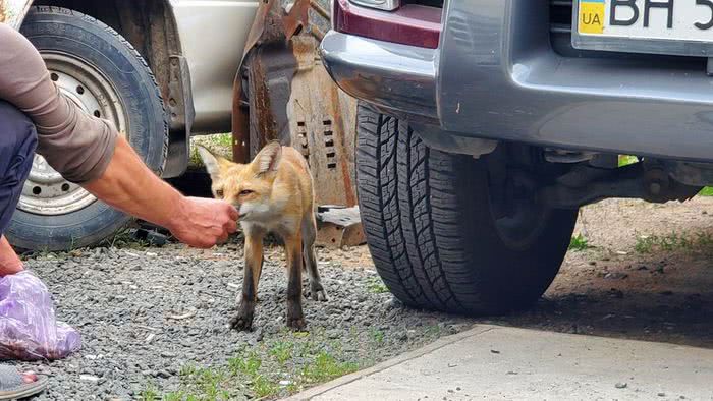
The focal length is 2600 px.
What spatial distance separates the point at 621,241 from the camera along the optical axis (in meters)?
11.9

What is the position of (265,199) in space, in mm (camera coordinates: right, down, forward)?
(-319, -2, 9117)

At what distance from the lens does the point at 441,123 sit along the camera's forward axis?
701cm

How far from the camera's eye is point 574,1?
261 inches

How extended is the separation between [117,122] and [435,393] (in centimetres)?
494

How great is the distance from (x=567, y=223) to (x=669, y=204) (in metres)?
4.16

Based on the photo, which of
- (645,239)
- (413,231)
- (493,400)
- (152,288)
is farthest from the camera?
(645,239)

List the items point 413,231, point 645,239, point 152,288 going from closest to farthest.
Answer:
point 413,231 → point 152,288 → point 645,239

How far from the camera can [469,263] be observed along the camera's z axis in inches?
329

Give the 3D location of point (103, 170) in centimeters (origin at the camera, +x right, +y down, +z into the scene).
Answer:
(-65, -8, 670)

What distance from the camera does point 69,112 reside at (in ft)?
21.8

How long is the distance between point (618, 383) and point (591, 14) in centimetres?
99

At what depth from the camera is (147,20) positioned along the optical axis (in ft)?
40.2

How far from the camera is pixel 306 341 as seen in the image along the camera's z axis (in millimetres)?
8500

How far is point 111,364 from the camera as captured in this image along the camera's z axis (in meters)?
7.66

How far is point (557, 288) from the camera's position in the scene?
1005 cm

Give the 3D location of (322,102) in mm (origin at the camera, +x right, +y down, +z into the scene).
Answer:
(-159, -459, 12172)

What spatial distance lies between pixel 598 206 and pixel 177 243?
2.60 meters

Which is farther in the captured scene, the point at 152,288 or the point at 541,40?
the point at 152,288

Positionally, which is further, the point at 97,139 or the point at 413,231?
the point at 413,231

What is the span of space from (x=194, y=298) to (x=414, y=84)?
2.90 metres

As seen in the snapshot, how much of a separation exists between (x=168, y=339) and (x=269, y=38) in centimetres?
380

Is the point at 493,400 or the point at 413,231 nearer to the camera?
the point at 493,400
